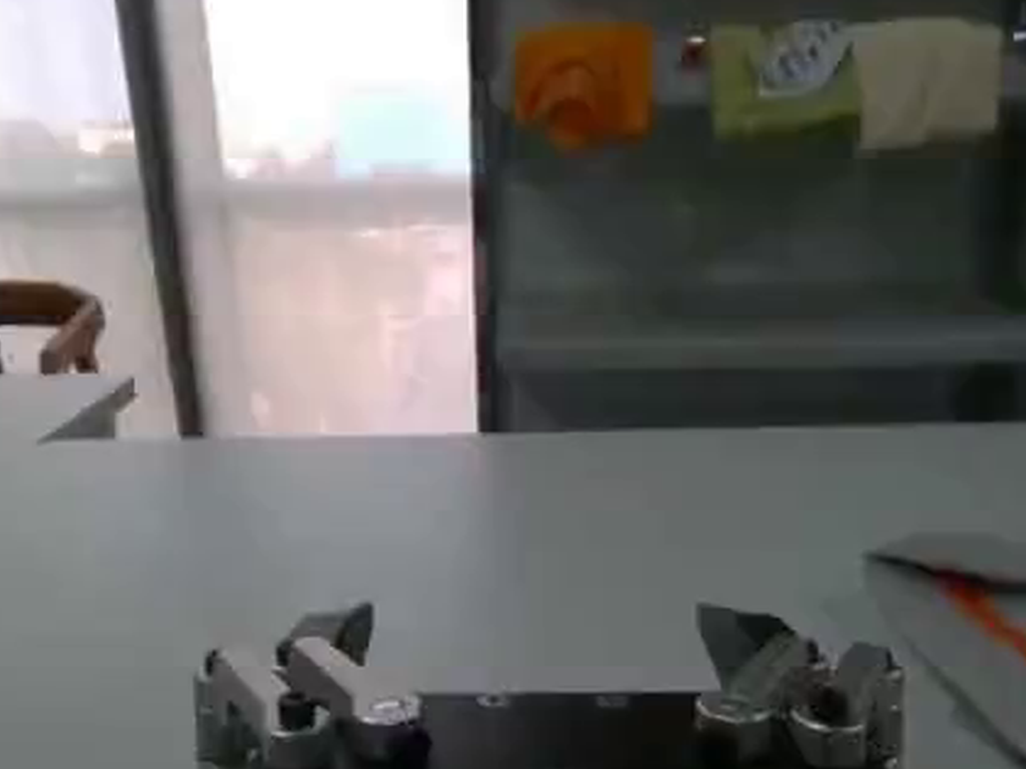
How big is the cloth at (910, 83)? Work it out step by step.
True size ≈ 18.7 cm
Opposite edges: (860, 87), (999, 76)
Size in the image = √((999 − 860)² + (87 − 76)²) = 139 px
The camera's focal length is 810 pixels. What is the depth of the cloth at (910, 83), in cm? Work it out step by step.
Depth = focal length × true size ÷ size in the image = 810 × 18.7 ÷ 139 = 109.0 cm
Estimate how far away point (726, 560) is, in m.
0.439
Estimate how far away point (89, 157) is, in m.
1.715
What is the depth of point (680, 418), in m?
1.579
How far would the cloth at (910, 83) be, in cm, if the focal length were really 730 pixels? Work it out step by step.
Depth = focal length × true size ÷ size in the image = 730 × 18.7 ÷ 139 = 98.2 cm
